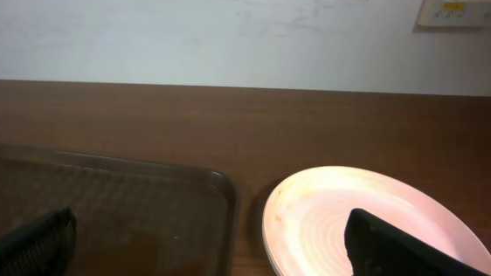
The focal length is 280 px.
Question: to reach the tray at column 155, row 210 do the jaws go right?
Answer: no

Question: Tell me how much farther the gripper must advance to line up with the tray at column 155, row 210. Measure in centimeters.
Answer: roughly 17.7 centimeters

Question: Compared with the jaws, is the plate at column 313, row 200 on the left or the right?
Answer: right

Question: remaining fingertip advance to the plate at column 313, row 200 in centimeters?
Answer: roughly 18.5 centimeters

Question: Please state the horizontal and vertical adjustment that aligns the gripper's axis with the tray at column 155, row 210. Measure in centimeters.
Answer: 6.1 centimeters to the left, 15.8 centimeters down

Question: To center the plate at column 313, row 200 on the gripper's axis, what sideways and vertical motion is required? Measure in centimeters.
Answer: 11.9 centimeters to the right, 15.0 centimeters down

